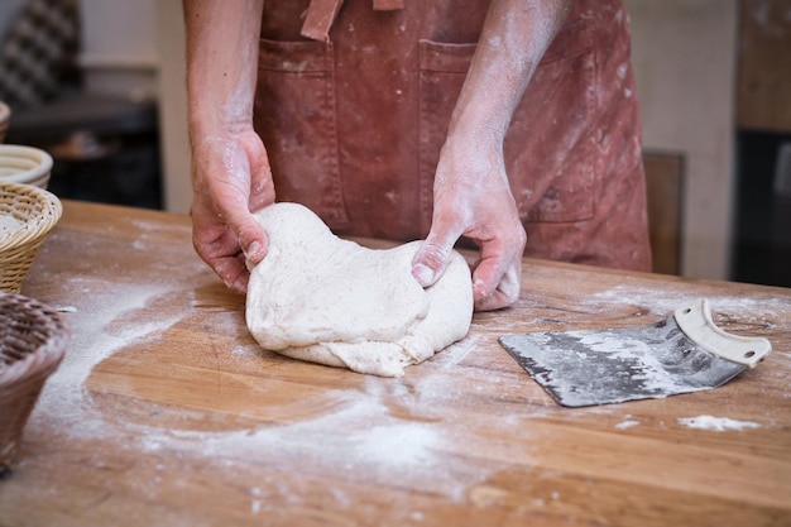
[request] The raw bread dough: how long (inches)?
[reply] ~7.2 inches
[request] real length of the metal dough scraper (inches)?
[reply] ~7.8 inches
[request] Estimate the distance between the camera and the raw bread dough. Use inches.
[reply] ~47.4 inches
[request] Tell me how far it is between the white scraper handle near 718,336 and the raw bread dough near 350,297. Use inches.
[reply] ~11.8 inches
